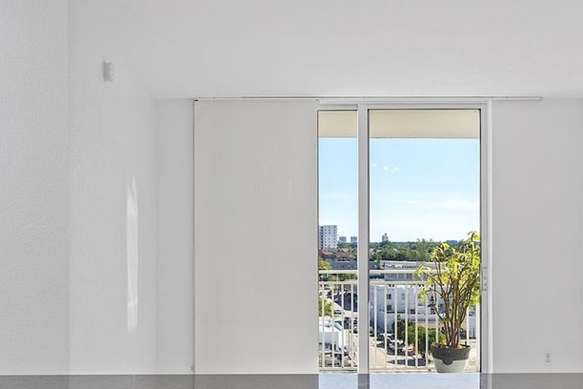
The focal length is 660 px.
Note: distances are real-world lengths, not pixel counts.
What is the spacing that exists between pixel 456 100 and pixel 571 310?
205 cm

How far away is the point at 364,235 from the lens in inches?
224

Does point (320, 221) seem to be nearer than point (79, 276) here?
No

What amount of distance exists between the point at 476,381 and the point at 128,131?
3.47 metres

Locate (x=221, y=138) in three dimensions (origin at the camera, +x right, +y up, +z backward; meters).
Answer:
(-0.59, 0.47, -5.60)

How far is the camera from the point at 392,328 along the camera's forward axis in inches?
227

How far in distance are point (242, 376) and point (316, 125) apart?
4.53 m

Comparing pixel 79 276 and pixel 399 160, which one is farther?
pixel 399 160

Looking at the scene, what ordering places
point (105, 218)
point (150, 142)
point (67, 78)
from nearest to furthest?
1. point (67, 78)
2. point (105, 218)
3. point (150, 142)

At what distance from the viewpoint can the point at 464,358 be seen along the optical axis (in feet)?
18.5

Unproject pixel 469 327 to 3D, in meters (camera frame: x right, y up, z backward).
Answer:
(1.55, -1.16, -5.77)

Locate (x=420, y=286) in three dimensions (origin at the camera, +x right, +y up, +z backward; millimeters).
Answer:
(1118, -802, -5746)

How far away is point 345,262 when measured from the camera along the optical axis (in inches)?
224

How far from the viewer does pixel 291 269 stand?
18.2ft

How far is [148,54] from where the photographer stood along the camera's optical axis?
417 cm

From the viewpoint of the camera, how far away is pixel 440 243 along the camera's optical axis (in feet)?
18.8

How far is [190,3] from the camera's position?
3.30 metres

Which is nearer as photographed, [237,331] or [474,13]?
[474,13]

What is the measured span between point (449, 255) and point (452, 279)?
0.22 meters

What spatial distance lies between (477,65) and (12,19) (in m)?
3.05

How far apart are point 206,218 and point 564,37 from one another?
302 centimetres

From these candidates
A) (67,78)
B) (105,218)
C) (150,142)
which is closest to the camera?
(67,78)

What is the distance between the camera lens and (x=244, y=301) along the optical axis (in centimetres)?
553
